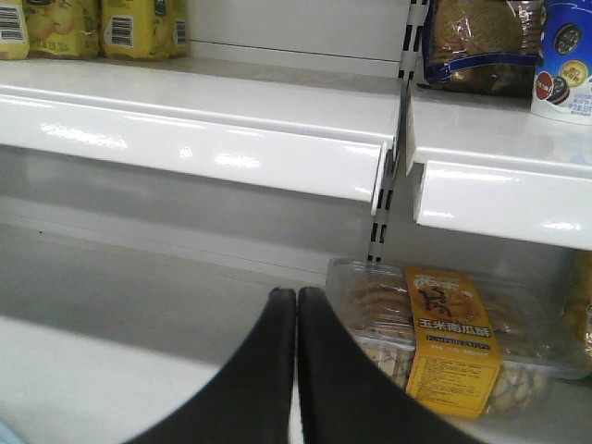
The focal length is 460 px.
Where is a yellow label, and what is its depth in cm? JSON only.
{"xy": [457, 361], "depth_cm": 40.4}
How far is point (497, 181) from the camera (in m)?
0.19
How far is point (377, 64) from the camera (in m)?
0.55
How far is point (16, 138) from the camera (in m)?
0.27
